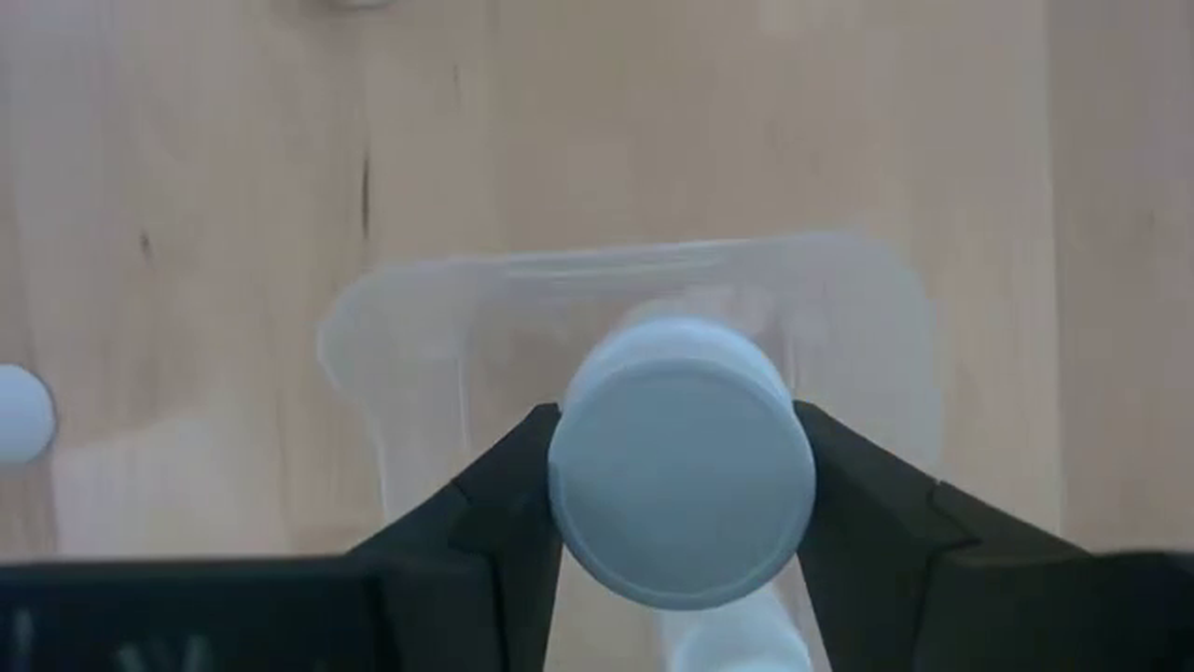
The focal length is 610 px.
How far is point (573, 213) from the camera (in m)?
0.210
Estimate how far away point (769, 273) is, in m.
0.206
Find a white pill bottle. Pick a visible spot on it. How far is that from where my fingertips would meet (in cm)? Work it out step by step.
Where the fingertips would meet: at (653, 436), depth ≈ 10.9 cm
White pill bottle: at (681, 480), depth ≈ 8.0 cm
Ahead = object depth − fingertip depth = 8.0 − 10.9 = -2.9 cm
Right of the fingertips ≈ 0.1 cm
Down from the fingertips ≈ 0.1 cm
Total distance = √(ahead² + right² + down²) = √((-2.9)² + 0.1² + 0.1²) = 2.9 cm
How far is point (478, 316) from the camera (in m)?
0.216
